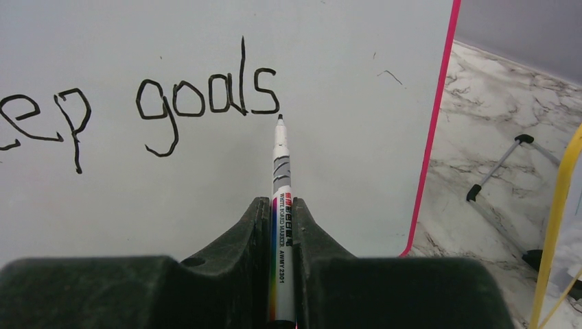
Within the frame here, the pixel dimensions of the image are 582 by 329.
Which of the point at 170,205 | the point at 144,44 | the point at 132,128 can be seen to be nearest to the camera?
the point at 144,44

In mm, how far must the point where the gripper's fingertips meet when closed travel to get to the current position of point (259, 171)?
112

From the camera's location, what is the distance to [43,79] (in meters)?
0.200

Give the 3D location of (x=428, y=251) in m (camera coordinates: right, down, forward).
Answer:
(0.171, 0.107, 0.374)

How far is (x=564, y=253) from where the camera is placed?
250 mm

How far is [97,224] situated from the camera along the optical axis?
10.39 inches

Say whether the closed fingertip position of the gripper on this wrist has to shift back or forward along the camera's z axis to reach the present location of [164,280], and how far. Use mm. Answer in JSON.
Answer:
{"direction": "back", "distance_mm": 116}

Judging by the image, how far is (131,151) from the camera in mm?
233

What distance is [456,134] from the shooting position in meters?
0.440

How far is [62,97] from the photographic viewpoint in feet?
0.680

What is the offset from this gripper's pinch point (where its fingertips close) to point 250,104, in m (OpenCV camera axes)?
(-0.027, -0.066, 0.078)

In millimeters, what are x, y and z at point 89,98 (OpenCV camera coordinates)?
(-145, -49, 210)

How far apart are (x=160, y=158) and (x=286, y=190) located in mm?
143

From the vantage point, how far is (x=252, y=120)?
233mm

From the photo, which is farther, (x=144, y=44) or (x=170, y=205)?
(x=170, y=205)

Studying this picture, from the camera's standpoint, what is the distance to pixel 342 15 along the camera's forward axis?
0.673 ft

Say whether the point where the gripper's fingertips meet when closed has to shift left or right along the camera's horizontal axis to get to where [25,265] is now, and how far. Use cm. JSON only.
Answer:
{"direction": "left", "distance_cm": 2.5}

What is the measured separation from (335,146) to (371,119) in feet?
0.122

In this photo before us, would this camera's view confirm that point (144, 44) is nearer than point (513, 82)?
Yes

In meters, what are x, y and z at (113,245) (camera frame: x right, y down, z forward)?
(-0.168, 0.074, 0.277)

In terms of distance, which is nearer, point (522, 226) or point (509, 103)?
point (522, 226)

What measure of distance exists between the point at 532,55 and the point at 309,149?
0.496m

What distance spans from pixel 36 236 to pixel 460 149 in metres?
0.508

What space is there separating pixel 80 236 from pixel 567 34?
69.7 cm

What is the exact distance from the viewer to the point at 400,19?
0.211 metres

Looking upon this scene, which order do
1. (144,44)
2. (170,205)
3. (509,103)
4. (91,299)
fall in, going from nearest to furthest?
(91,299) → (144,44) → (170,205) → (509,103)

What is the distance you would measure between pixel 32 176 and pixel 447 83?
534 mm
